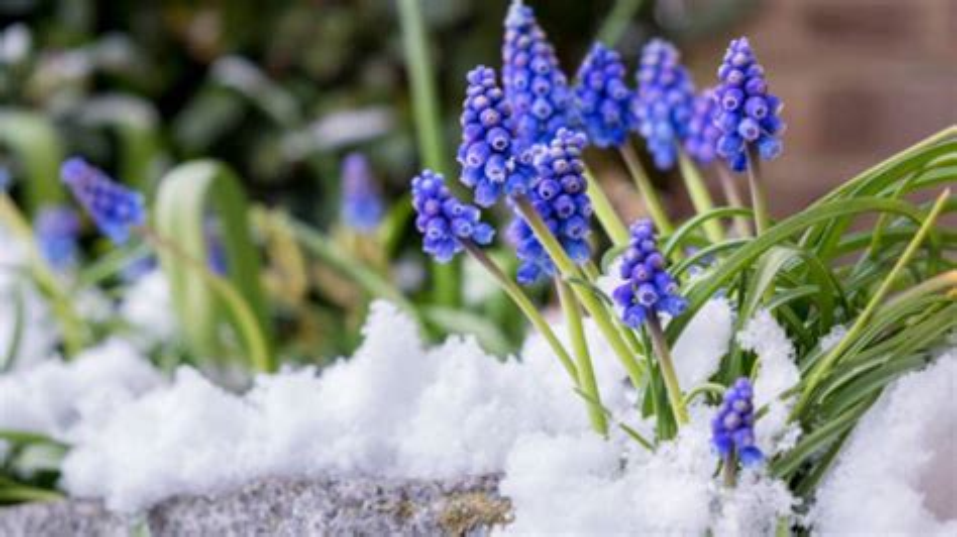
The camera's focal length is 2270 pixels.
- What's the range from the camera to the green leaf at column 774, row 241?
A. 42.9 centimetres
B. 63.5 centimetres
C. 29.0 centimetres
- B.
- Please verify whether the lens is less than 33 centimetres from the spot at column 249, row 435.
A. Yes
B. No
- B.
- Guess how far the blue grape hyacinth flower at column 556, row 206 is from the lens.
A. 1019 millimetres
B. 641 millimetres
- B.
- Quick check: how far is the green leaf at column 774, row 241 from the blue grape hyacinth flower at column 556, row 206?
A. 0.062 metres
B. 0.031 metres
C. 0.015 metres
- A.
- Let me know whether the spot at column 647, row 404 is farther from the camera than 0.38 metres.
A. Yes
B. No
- A.
